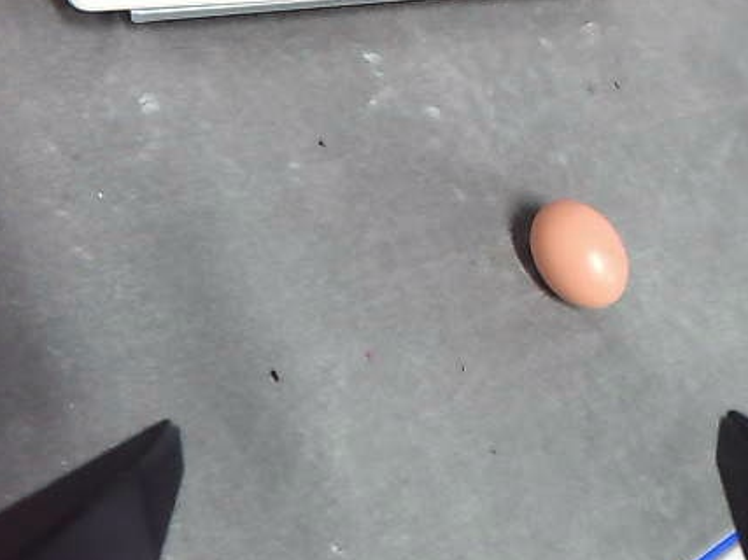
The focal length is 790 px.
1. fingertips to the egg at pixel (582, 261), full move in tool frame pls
0.063 m right, 0.074 m down and 0.260 m forward
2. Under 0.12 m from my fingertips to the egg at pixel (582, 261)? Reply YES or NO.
NO
